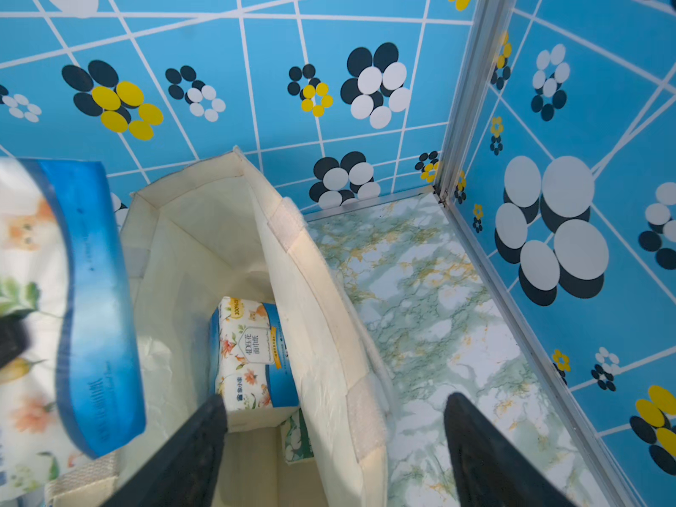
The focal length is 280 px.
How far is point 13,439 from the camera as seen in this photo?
119 millimetres

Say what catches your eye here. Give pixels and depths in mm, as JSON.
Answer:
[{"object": "green-white pack", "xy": [298, 434], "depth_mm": 332}]

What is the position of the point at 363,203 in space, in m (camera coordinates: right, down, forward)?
(0.059, -0.105, 0.642)

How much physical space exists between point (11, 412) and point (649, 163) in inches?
19.72

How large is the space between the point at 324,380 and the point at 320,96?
430 mm

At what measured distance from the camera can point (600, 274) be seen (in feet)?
1.20

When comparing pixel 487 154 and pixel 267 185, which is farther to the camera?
pixel 487 154

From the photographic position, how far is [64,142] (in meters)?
0.43

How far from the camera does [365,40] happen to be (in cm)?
43.2

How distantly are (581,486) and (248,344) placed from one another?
1.449 feet

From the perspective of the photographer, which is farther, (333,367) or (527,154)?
(527,154)

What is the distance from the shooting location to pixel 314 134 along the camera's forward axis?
1.737 ft

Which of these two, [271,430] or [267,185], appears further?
[271,430]

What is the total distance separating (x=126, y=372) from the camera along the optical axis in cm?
14.3

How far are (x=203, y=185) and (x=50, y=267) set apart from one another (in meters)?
0.22

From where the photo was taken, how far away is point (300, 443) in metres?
0.33

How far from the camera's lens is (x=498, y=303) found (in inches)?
20.15

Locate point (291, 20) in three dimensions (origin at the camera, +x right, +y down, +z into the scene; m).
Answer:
(-0.066, -0.305, 0.391)
